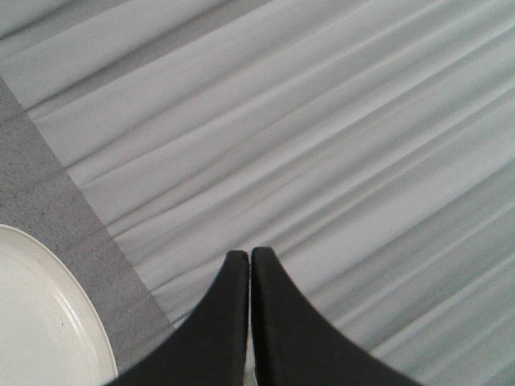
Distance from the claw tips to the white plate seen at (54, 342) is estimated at 31.3 centimetres.
